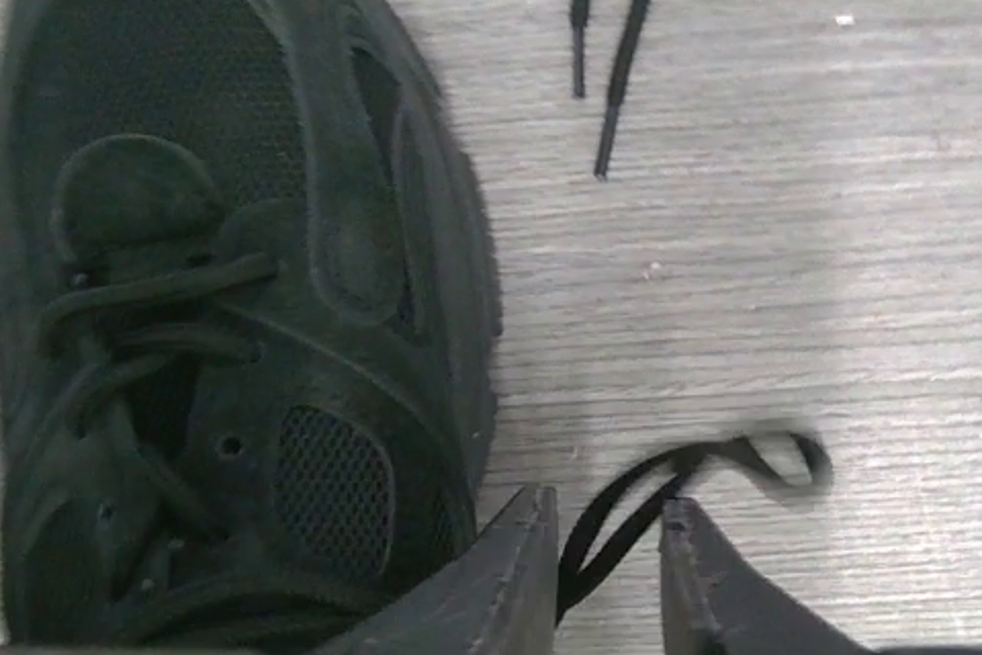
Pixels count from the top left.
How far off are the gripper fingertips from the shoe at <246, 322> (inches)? About 2.6 in
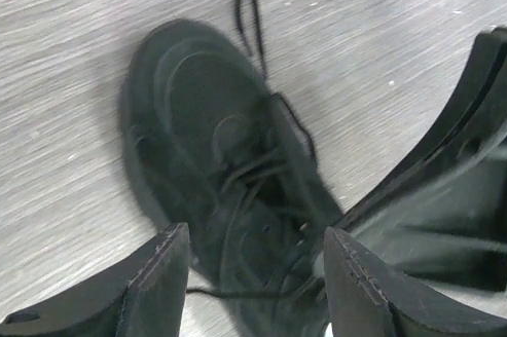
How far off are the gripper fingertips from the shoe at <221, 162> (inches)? About 3.9 in
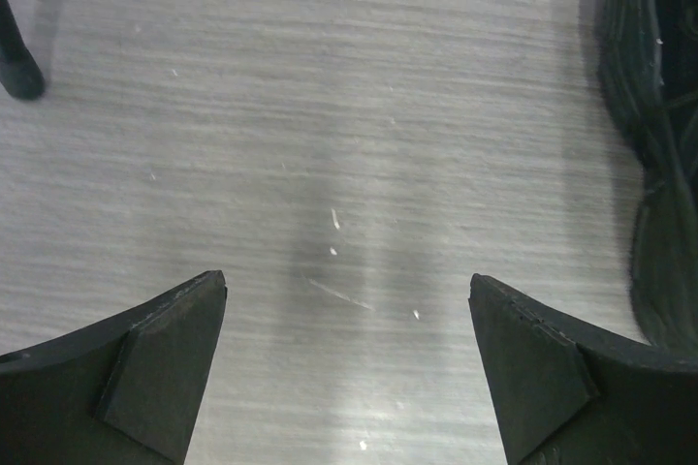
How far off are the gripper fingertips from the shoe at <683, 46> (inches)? About 7.3 in
